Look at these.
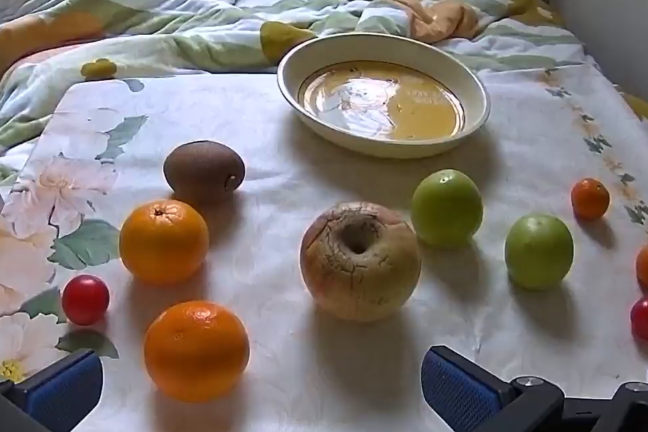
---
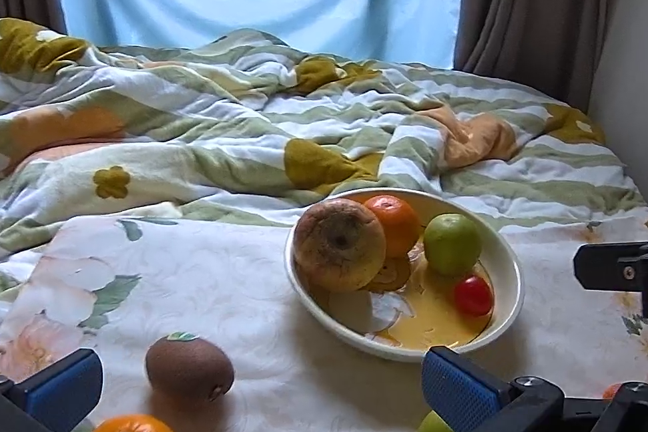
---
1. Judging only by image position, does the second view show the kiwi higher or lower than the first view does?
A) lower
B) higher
A
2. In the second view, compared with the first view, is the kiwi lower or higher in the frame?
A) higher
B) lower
B
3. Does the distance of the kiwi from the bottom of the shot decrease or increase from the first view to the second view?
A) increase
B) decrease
B
